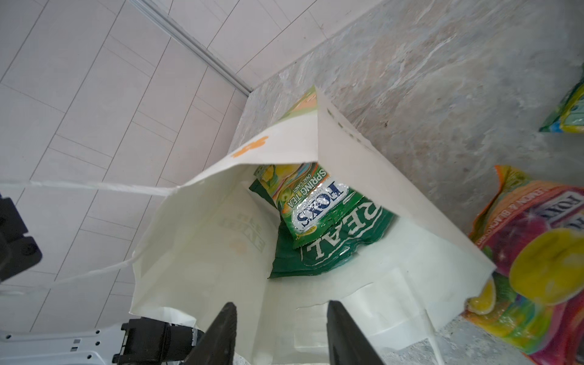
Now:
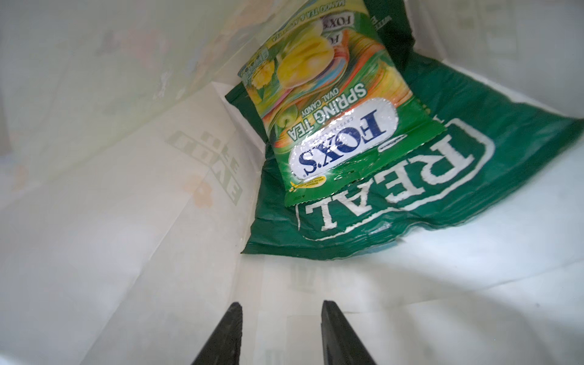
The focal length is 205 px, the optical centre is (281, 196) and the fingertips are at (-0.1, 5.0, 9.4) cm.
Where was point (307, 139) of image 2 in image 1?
[299, 205]
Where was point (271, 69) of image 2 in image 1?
[272, 170]
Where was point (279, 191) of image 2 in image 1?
[289, 240]
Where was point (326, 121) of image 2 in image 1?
[308, 192]
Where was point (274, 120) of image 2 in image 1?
[278, 197]
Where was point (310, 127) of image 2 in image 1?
[299, 198]
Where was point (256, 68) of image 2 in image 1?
[264, 170]
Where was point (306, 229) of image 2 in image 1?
[306, 260]
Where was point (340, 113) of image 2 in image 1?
[314, 187]
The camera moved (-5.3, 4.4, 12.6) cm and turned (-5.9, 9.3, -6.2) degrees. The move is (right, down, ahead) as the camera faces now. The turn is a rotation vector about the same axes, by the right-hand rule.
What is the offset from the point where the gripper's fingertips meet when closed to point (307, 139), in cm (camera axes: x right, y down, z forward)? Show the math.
In image 1: (299, 205)
Lens distortion: small, but non-square pixels can throw off triangulation
Depth ≈ 19.0 cm
Right of the camera ≈ 2.4 cm
Down from the camera ≈ -4.9 cm
From the fingertips = (right, down, depth) − fingertips = (2.4, -4.9, 19.0) − (-0.1, 5.0, 9.4) = (2.5, -9.9, 9.6) cm
Between the fingers? no
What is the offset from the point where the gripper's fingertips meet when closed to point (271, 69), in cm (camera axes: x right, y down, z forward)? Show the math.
In image 1: (272, 170)
Lens distortion: small
With the camera's turn undone = (272, 170) rotated by (5.9, -9.3, 6.2) degrees = (242, 145)
Parallax in y = 145 − 69 = 76 px
Pixels from centre = 145 − 196 = -51 px
Depth = (focal length × move down − pixels from centre × move ahead) / parallax = (205 × 4.4 − (-51) × 12.6) / 76 = (902 − (-642.6)) / 76 = 1544.6 / 76 = 20.3 cm
Right of the camera ≈ -1.0 cm
Down from the camera ≈ -11.8 cm
From the fingertips = (right, down, depth) − fingertips = (-1.0, -11.8, 20.3) − (-0.1, 5.0, 9.4) = (-0.9, -16.8, 10.9) cm
Between the fingers? no
